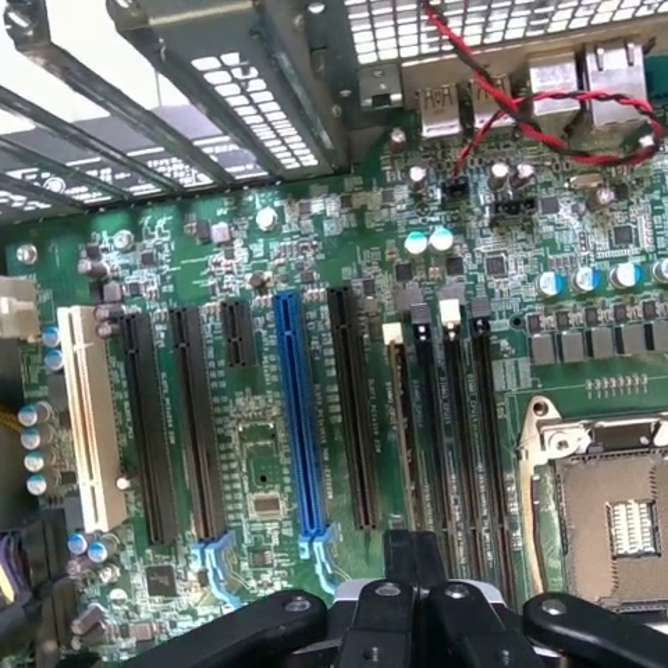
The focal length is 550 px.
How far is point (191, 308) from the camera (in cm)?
20.8
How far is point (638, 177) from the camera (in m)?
0.195
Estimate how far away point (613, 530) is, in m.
0.199
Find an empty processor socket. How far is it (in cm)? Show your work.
Position in the image: (631, 523)
Edges: (628, 452), (641, 609)
Size in pixels = sqrt((641 - 628)**2 + (609 - 452)**2) = 158 px
Real size ~ 5.7 cm
Distance from the camera = focal length * real size / size in pixels = 550 * 5.7 / 158 = 19.8 cm
